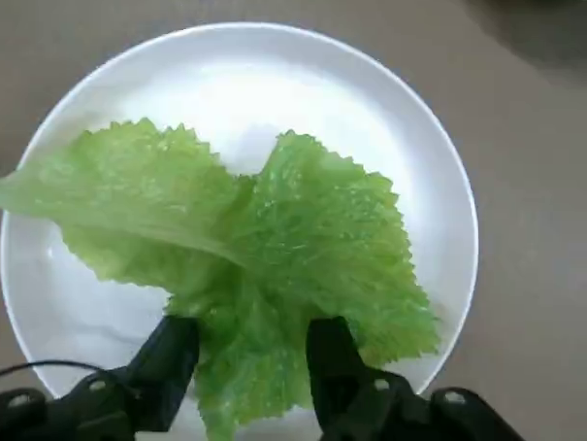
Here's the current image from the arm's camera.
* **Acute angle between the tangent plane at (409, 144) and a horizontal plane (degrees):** 30
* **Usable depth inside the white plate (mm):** 15
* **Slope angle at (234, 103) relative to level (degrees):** 9
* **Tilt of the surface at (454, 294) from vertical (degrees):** 62
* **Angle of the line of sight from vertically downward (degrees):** 15
